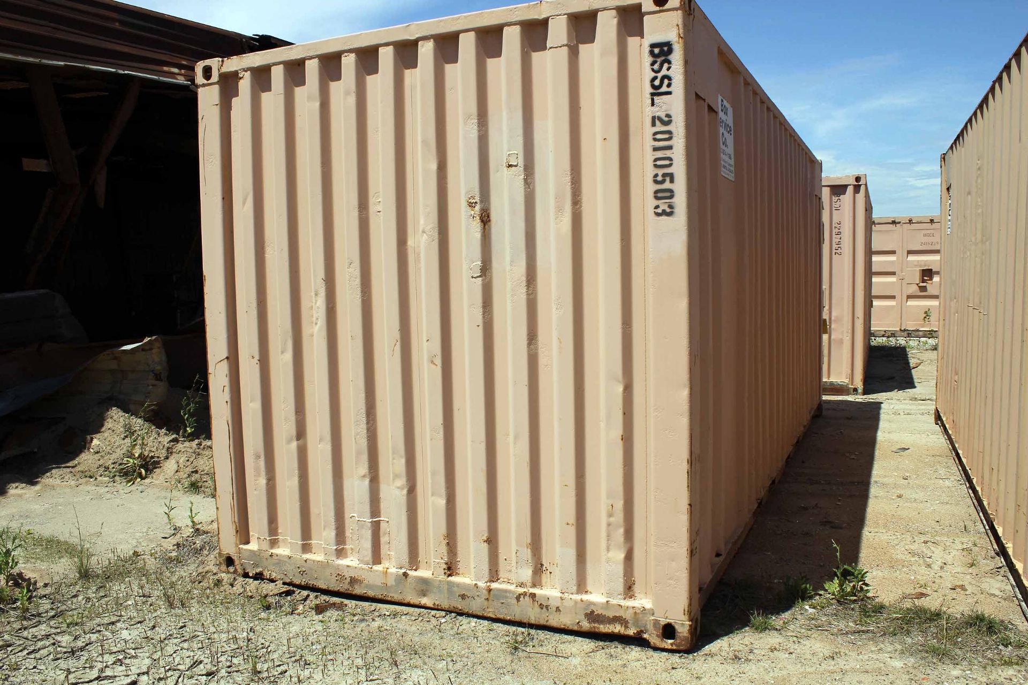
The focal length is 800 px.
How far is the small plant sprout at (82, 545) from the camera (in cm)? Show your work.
Opposite edges: (78, 515), (77, 578)
Actual size ≈ 33.8 cm
Size in the image = sqrt((78 - 77)^2 + (578 - 515)^2) = 63 px
Distance = focal length * actual size / size in the image = 800 * 33.8 / 63 = 429.2 cm
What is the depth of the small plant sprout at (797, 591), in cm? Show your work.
Opposite edges: (784, 589), (814, 589)
Actual size ≈ 14.0 cm
Size in the image = 814 - 784 = 30 px
Distance = focal length * actual size / size in the image = 800 * 14.0 / 30 = 373.3 cm
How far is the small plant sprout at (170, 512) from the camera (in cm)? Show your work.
Opposite edges: (170, 492), (174, 531)
Actual size ≈ 24.2 cm
Size in the image = sqrt((174 - 170)^2 + (531 - 492)^2) = 39 px
Distance = focal length * actual size / size in the image = 800 * 24.2 / 39 = 496.4 cm
